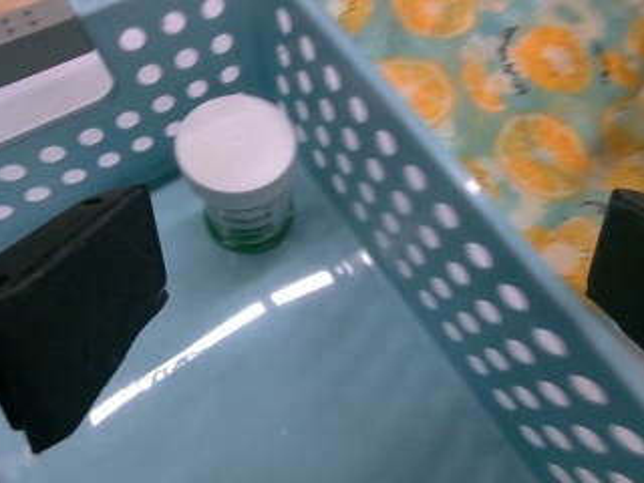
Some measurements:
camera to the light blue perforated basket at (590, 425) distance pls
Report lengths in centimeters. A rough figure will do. 12 centimeters
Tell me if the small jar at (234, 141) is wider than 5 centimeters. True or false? false
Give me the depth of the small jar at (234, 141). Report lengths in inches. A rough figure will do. 6 inches
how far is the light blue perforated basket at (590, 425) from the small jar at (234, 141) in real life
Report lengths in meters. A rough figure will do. 0.14 meters
